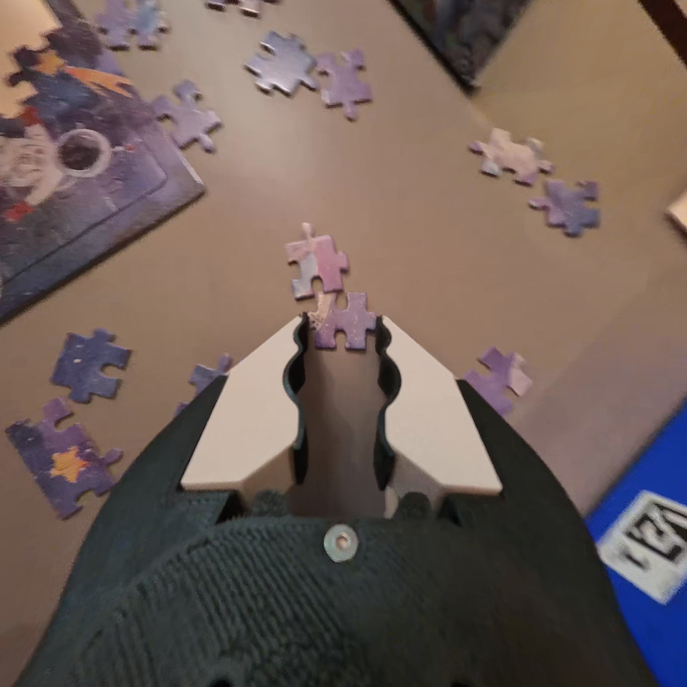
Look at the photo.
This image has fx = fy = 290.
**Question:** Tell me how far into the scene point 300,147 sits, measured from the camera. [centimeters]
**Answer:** 16.4cm.

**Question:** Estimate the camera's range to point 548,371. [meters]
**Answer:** 0.161m.

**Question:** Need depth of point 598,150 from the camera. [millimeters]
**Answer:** 170mm.

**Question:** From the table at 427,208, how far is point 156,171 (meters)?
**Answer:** 0.152m.

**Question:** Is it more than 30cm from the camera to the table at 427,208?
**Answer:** No.

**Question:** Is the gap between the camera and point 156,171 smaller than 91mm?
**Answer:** No.

